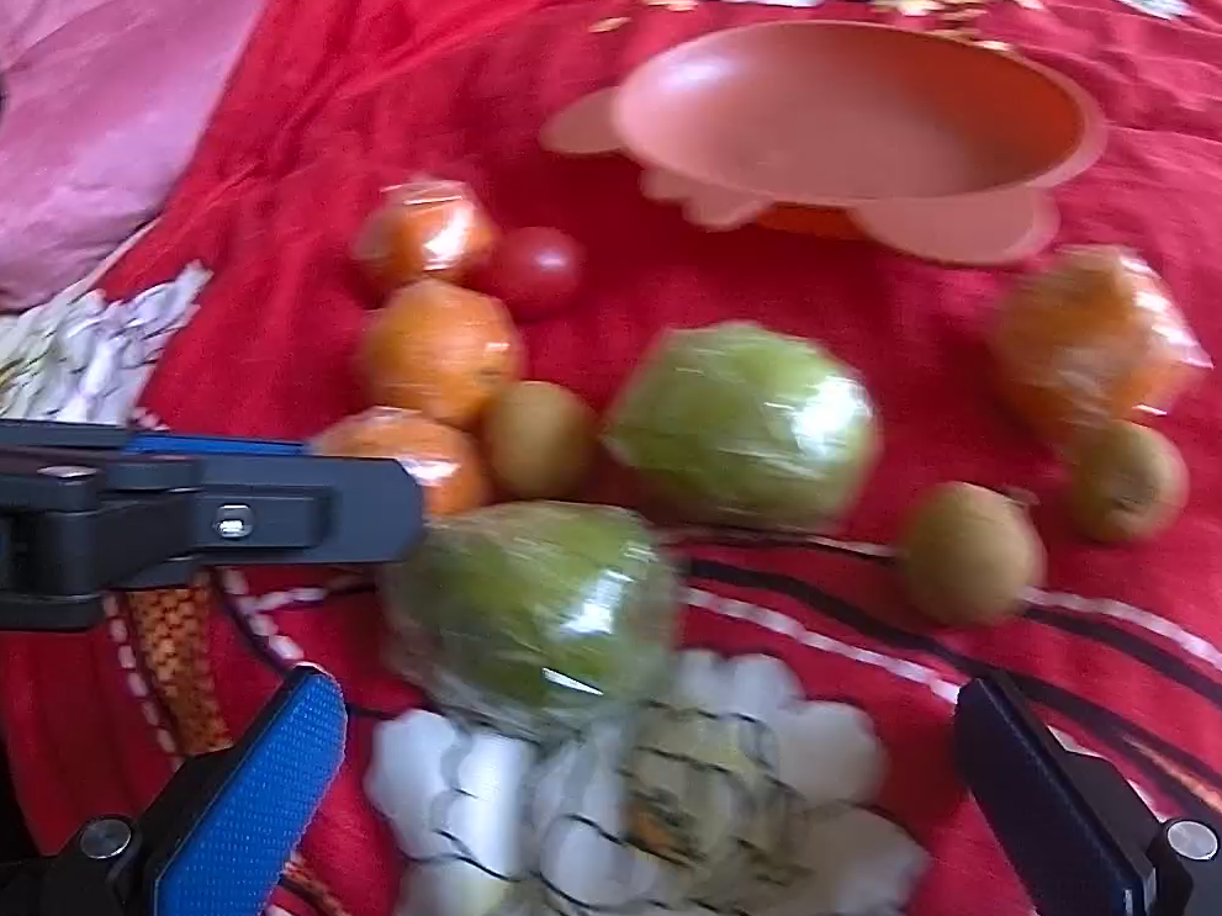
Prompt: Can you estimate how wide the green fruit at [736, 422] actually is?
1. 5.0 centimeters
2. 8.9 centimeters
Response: 1.

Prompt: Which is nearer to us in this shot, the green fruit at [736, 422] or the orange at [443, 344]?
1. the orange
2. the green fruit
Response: 2.

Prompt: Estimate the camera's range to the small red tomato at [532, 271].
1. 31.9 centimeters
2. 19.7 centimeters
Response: 2.

